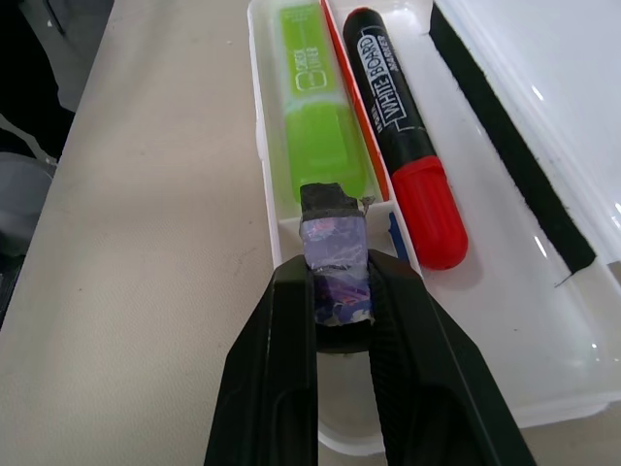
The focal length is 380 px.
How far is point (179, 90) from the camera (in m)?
0.188
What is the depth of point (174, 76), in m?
0.195
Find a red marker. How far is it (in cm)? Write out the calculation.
Location: (417, 174)
Edges: (379, 147), (425, 131)
Size in pixels = √((425 - 379)² + (147 - 131)²) = 49 px
True size ≈ 1.6 cm
Depth = focal length × true size / size in pixels = 380 × 1.6 / 49 = 12.4 cm
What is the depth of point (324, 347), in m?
0.086
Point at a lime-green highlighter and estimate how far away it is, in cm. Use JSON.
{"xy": [326, 150], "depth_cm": 13.4}
